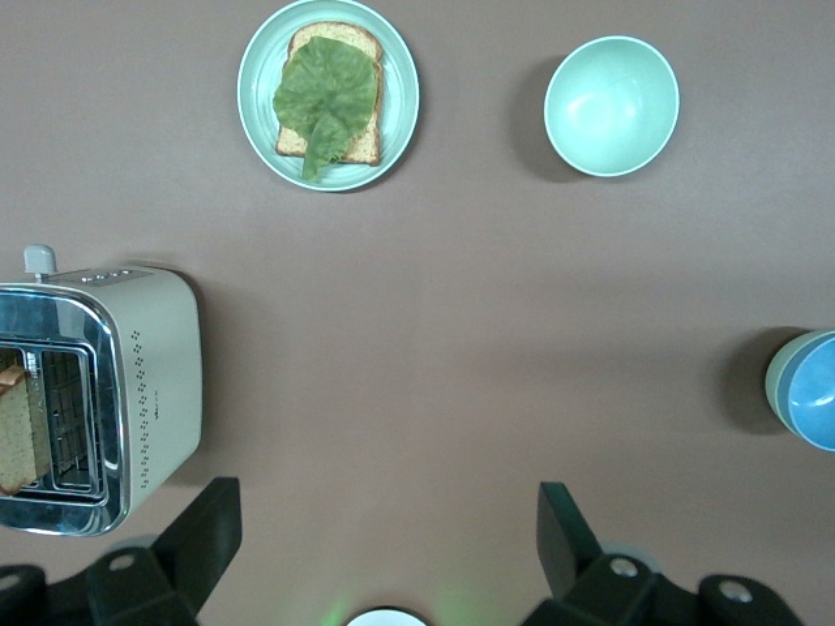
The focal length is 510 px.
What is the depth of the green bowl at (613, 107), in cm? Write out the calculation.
True size ≈ 13.5 cm
Opposite edges: (565, 59), (657, 151)
Apparent size = √((657 - 565)² + (151 - 59)²) = 130 px
Depth = focal length · true size / apparent size = 510 · 13.5 / 130 = 53.0 cm
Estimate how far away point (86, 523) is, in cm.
49.1
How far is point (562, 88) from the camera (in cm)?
52.9
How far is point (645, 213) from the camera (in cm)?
58.1
